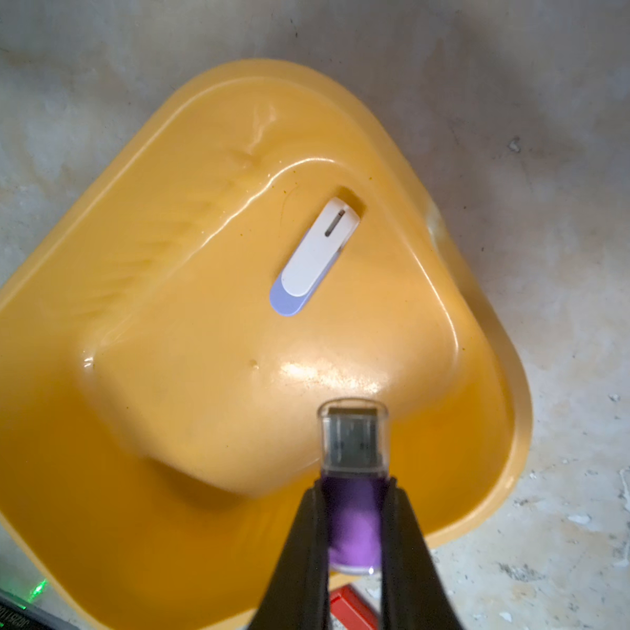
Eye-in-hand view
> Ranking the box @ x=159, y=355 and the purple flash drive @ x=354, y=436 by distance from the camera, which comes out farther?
box
